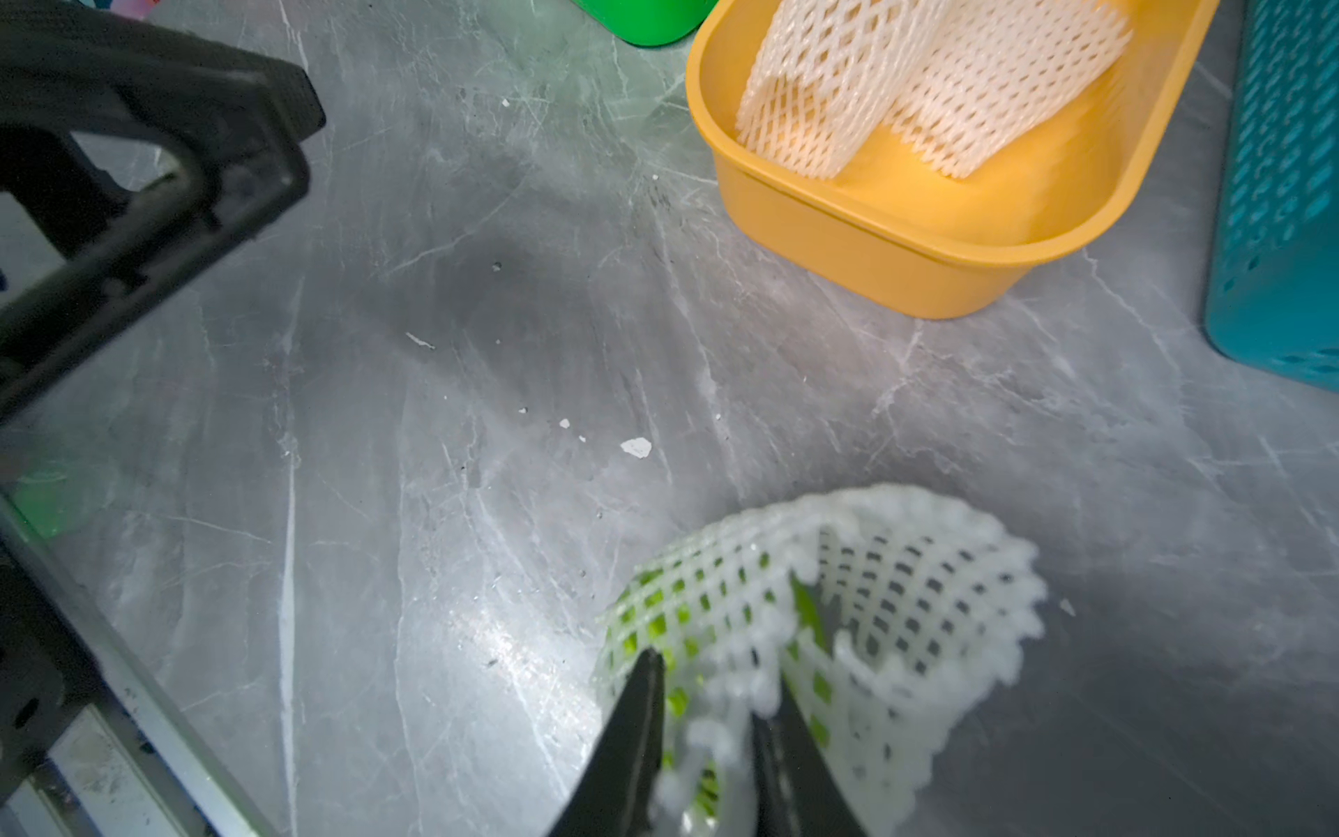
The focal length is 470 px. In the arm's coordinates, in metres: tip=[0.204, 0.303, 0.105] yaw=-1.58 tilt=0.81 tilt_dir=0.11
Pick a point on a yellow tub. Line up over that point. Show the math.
Yellow tub: pixel (927, 242)
Where the gripper would land: (721, 632)
Error right in the picture ≈ 0.072 m
Error up in the picture ≈ 0.114 m
Picture right, in the arm's axes = (cos(yaw), sin(yaw)) = (cos(-1.58), sin(-1.58)) = (-0.009, -1.000)
Picture up, in the arm's axes = (-sin(yaw), cos(yaw)) = (1.000, -0.009)
Move = error right × picture right + error up × picture up = 0.072 × (-0.009, -1.000) + 0.114 × (1.000, -0.009) = (0.113, -0.073) m
Target = tip + move = (0.204, 0.303) + (0.113, -0.073) = (0.317, 0.230) m
Length of the move = √(0.113² + (-0.073)²) = 0.135 m
Already lined up (within 0.02 m)? 0.135 ≥ 0.02, so no
